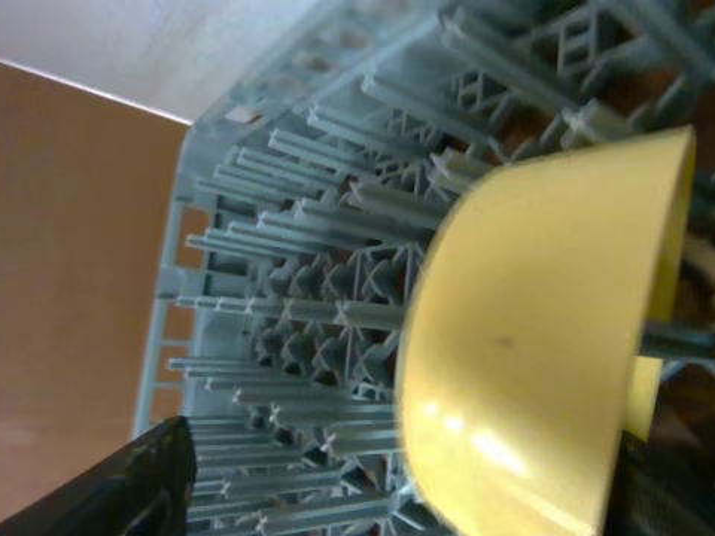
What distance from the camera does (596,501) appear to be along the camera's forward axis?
79mm

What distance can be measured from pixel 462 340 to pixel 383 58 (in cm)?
25.3

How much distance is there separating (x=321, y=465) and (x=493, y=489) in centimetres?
30.1

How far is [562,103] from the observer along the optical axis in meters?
0.21

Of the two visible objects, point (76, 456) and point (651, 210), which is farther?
point (76, 456)

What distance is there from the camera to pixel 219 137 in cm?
48.8

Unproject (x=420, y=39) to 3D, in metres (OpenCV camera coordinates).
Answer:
(0.037, -0.132, 0.278)

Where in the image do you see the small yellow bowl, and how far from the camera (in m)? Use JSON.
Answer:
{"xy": [536, 328], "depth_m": 0.084}

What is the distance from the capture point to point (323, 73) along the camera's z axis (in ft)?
1.11

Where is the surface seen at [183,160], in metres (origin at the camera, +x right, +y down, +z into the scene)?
(-0.171, -0.107, 0.491)

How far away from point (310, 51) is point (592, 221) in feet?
0.90

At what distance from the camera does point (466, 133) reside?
0.28 meters

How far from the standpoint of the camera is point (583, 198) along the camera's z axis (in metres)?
0.09

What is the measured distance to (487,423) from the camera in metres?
0.09

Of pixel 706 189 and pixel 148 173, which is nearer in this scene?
pixel 706 189

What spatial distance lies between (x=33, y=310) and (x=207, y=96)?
340mm

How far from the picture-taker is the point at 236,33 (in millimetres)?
440
